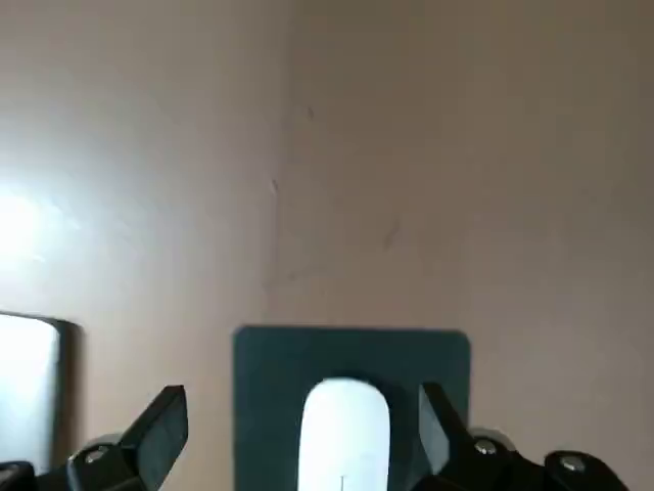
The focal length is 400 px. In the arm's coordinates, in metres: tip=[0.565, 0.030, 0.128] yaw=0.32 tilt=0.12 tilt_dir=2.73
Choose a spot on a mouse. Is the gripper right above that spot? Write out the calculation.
Mouse: pixel (344, 430)
Spot straight below the gripper: (333, 318)
Offset right in the image ≈ 0.009 m
Offset up in the image ≈ -0.071 m
Image right, in the arm's axes = (cos(yaw), sin(yaw)) = (cos(0.32), sin(0.32)) = (0.949, 0.315)
Image up, in the arm's axes = (-sin(yaw), cos(yaw)) = (-0.315, 0.949)
Move = offset right * image right + offset up * image up = 0.009 * (0.949, 0.315) + (-0.071) * (-0.315, 0.949) = (0.031, -0.065) m
Goal = tip + move = (0.565, 0.030) + (0.031, -0.065) = (0.596, -0.035) m
Distance to move = sqrt(0.031^2 + (-0.065)^2) = 0.072 m
Lined up (within 0.02 m)? 0.072 >= 0.02, so no
